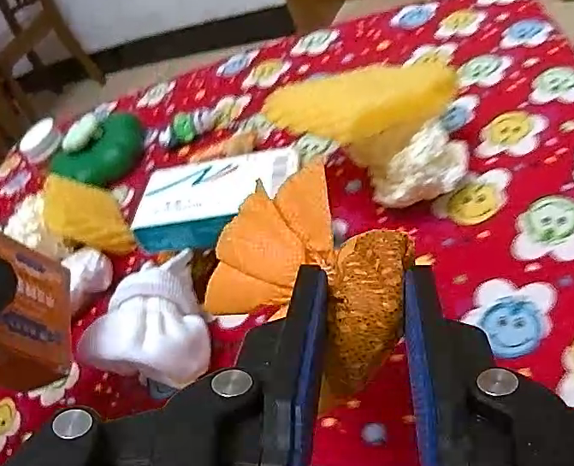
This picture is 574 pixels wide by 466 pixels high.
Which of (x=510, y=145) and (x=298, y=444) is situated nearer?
(x=298, y=444)

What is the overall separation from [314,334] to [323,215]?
6.0 cm

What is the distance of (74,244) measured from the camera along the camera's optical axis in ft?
1.149

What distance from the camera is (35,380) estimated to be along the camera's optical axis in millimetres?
185

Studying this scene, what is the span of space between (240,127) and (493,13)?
21.4cm

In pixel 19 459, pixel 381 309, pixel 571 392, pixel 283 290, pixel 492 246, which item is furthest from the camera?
pixel 492 246

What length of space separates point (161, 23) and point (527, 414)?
81.52 inches

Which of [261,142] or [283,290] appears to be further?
[261,142]

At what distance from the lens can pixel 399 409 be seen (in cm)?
19.8

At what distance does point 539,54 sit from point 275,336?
29.7 cm

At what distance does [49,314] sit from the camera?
0.188m

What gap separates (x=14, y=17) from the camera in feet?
6.672

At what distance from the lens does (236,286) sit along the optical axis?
152mm

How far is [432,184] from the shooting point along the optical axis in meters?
0.236

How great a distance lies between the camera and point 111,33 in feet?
6.615

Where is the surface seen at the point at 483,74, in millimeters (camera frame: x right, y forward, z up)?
(126, 314, 101)

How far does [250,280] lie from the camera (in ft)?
0.494

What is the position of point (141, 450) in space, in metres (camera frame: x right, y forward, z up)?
(-0.023, 0.074, -0.033)

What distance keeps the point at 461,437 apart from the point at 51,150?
0.449 metres

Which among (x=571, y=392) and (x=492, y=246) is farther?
(x=492, y=246)

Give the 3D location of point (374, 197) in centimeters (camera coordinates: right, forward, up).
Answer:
(4.7, 28.1, 1.9)

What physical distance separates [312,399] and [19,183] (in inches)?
19.01

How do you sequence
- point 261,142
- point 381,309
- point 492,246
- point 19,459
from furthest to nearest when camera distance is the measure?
point 261,142
point 492,246
point 381,309
point 19,459
